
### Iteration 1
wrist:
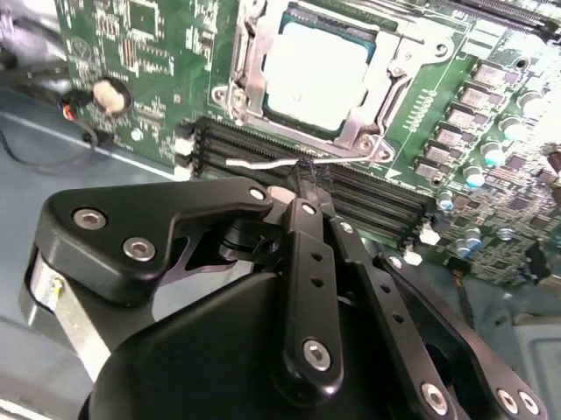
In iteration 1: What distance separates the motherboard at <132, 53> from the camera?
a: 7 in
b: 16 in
a

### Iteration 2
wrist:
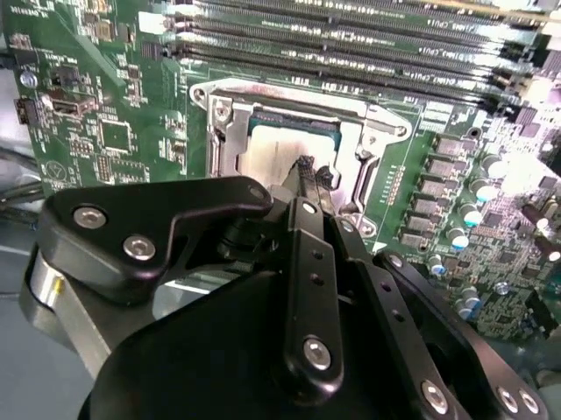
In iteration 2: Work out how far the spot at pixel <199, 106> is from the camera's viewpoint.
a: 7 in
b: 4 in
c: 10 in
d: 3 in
a
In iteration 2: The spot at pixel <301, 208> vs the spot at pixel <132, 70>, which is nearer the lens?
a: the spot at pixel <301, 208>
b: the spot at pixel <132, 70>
a
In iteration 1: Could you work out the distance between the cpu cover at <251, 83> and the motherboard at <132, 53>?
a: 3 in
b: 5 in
a
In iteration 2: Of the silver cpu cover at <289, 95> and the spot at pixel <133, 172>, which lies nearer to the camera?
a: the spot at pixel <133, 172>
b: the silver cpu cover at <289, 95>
b
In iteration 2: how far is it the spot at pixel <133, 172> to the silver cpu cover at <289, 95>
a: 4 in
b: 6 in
a
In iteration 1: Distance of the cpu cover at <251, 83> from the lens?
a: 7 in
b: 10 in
a
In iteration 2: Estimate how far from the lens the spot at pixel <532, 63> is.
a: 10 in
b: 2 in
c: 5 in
c
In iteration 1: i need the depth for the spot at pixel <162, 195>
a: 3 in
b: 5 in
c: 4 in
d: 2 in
c
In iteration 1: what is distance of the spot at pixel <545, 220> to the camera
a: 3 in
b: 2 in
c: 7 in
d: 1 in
c
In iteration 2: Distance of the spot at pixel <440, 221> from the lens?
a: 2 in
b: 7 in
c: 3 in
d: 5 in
b
